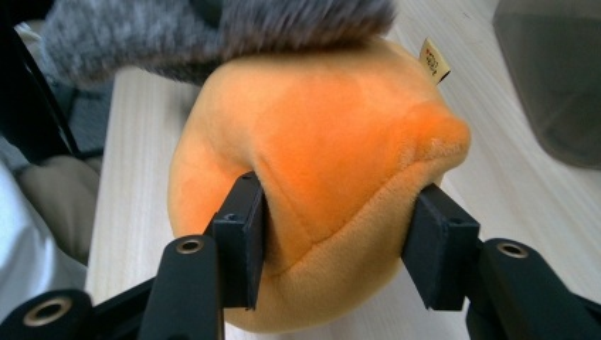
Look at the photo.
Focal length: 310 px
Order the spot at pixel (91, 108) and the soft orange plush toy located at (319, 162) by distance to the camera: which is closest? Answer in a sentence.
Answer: Between the soft orange plush toy located at (319, 162) and the spot at pixel (91, 108), the nearer to the camera turns out to be the soft orange plush toy located at (319, 162).
